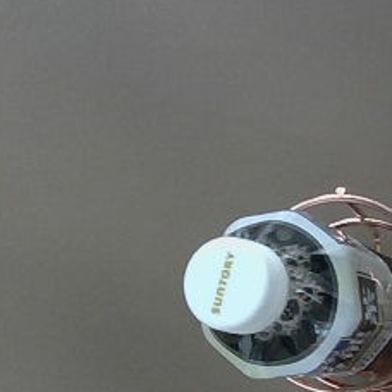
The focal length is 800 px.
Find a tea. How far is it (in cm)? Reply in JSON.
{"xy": [248, 279], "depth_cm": 28.5}
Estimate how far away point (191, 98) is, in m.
0.491
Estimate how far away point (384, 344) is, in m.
0.388
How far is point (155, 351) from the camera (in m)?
0.483
